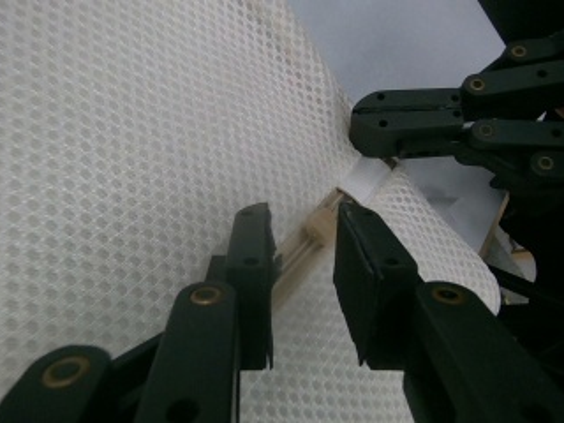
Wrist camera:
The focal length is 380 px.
The point at (2, 259) has a depth from the camera of 0.095 m.
Measured in 3D, the distance from the zipper seen at (298, 249) to the point at (515, 187) is 0.092 m.
The camera is separated from the point at (341, 406) by 0.115 m.
The camera sees the zipper seen at (298, 249) at a depth of 0.129 m.
The point at (515, 187) appears at a camera distance of 0.153 m.
The 3D distance between the point at (385, 110) and the point at (341, 406) comes to 0.113 m.
